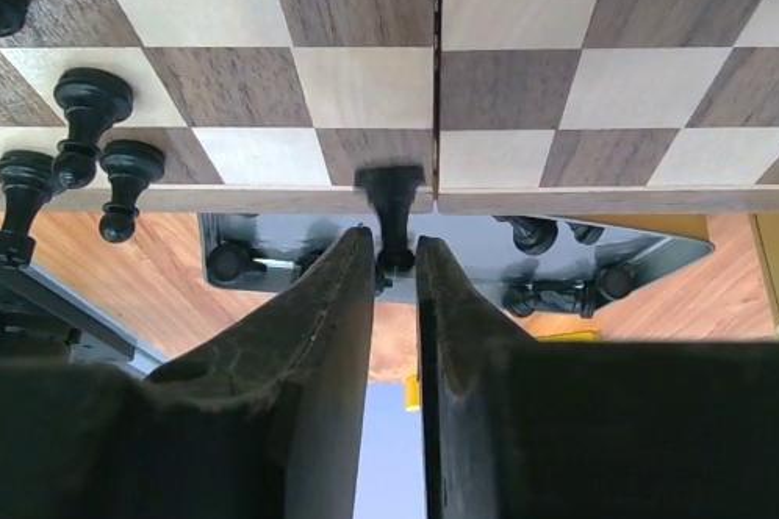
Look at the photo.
To be in line with the black pawn at (133, 161), the fingertips should slide 6.4 cm to the left.
The distance between the lens and the black pawn at (133, 161) is 16.4 cm.
